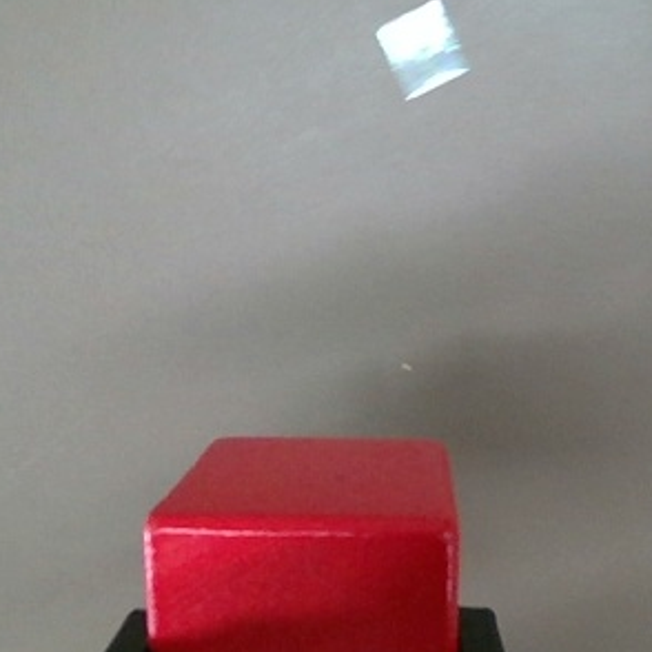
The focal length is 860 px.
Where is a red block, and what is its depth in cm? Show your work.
Location: (302, 553)
Edge pixels: (149, 620), (455, 620)
Apparent span = 455 - 149 = 306 px
True span: about 4.9 cm
Distance from the camera = focal length * true span / apparent span = 860 * 4.9 / 306 = 13.8 cm
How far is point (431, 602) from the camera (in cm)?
13.4
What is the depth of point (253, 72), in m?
0.335
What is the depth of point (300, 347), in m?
0.356
